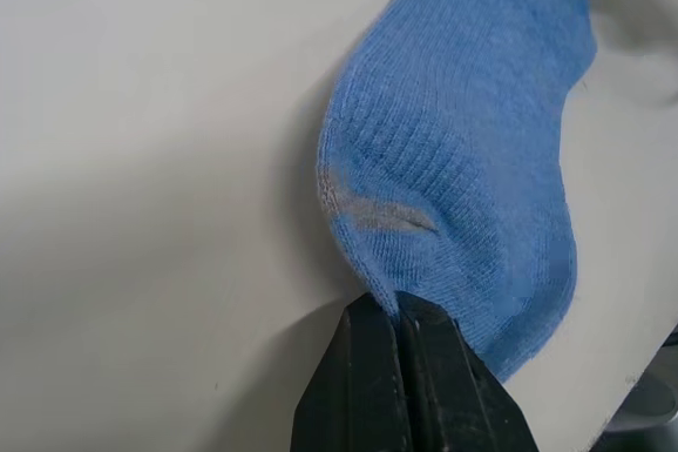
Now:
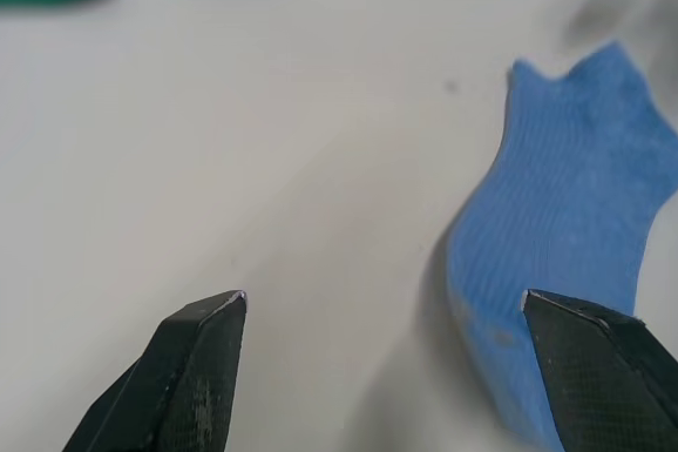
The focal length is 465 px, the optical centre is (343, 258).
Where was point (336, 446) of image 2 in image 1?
[241, 165]
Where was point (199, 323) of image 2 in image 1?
on the gripper
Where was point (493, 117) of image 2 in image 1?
hidden
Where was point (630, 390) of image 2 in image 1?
on the gripper
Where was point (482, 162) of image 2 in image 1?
hidden
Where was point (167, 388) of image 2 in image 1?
on the gripper
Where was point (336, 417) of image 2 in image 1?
[256, 140]
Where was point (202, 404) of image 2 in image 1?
on the gripper
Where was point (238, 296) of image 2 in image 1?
on the gripper
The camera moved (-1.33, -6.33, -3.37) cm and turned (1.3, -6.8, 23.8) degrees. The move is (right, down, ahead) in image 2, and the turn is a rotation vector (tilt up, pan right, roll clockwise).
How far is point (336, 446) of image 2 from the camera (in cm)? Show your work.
Match in image 1: (241, 165)
Lens distortion: small
Without the rotation = (241, 165) rotated by (-1.3, 6.8, -23.8) degrees = (271, 214)
Shift in y = 214 − 446 = -232 px
Pixels from centre = 214 − 258 = -44 px
Depth = (focal length × move down − pixels from centre × move ahead) ÷ shift = (465 × (-6.33) − (-44) × (-3.37)) ÷ (-232) = (-2943.45 − 148.28) ÷ (-232) = -3091.73 ÷ (-232) = 13.3 cm
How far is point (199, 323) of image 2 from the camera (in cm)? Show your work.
Match in image 1: it moves with the camera, so can't triangulate
Estimated depth ≈ 7.5 cm
